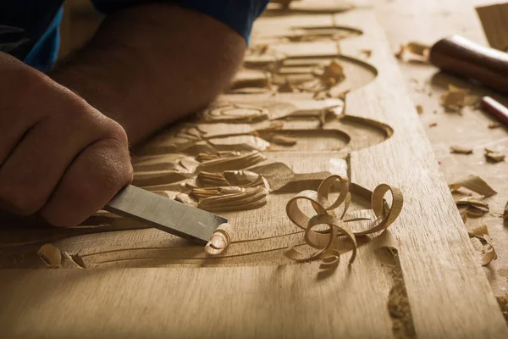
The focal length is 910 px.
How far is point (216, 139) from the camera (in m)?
0.74
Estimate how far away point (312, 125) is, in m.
0.77
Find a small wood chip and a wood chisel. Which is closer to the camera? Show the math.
Small wood chip: at (473, 186), depth: about 68.4 cm
Wood chisel: at (165, 213), depth: about 59.0 cm
Compare the depths: 59.0 < 68.4
Closer: wood chisel
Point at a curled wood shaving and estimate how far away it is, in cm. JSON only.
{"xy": [336, 219], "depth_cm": 56.2}
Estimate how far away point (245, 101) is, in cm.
82.9
